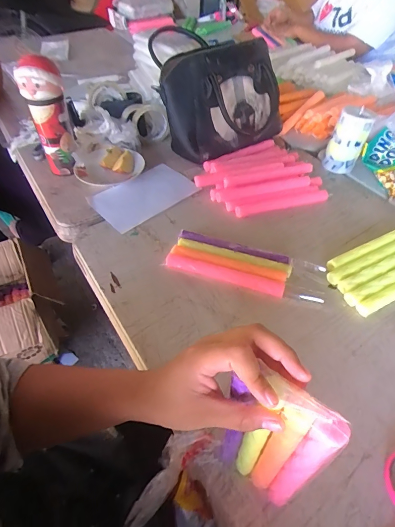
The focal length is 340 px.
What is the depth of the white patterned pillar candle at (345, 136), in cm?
74.9
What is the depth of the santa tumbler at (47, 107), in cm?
68.4
